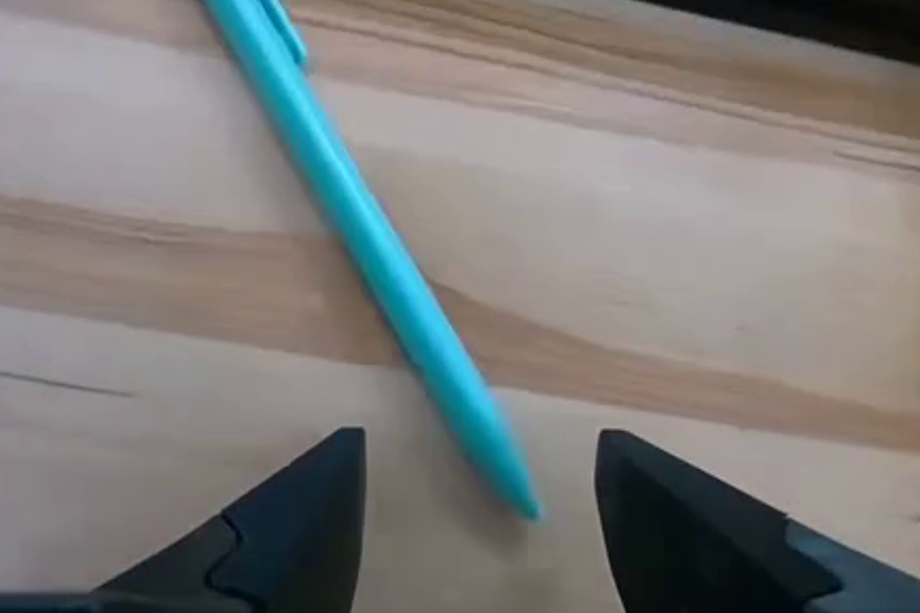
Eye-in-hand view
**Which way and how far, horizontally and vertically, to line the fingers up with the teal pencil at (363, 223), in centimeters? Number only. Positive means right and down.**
-2.2, -3.3

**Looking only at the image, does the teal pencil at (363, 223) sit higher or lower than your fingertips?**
higher

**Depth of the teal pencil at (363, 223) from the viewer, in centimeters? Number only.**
12.5

